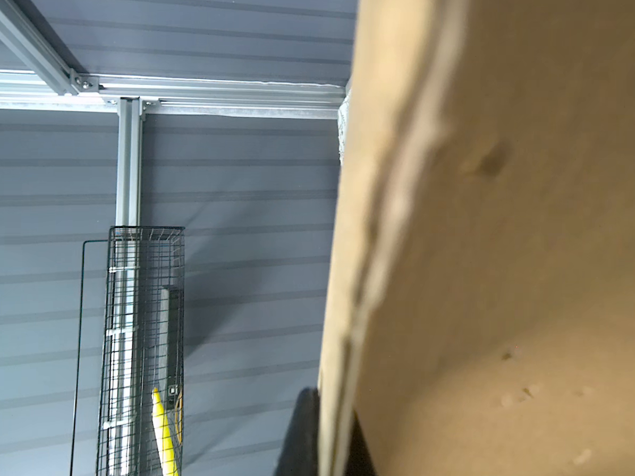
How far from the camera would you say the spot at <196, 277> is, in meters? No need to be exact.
0.62 metres
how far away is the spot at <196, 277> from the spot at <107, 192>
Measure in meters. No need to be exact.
0.20 metres
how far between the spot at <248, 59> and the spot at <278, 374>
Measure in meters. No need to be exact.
0.50 metres
